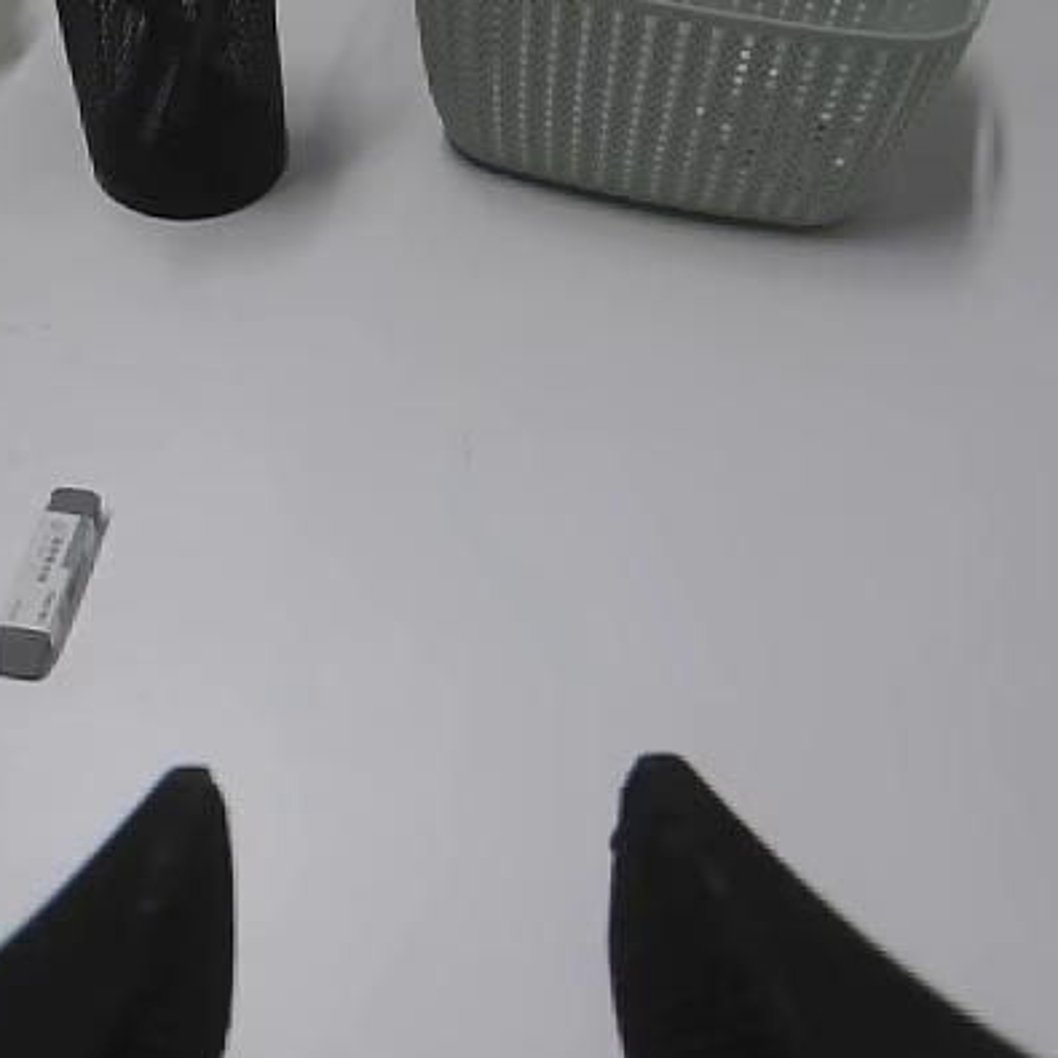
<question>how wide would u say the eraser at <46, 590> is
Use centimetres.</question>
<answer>approximately 1.9 centimetres</answer>
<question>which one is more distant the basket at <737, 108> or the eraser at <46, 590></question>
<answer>the basket</answer>
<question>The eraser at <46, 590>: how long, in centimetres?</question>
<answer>approximately 6.1 centimetres</answer>
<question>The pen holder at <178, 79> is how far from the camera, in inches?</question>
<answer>approximately 17.7 inches</answer>
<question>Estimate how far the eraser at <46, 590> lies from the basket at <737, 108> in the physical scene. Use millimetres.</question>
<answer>approximately 278 millimetres</answer>
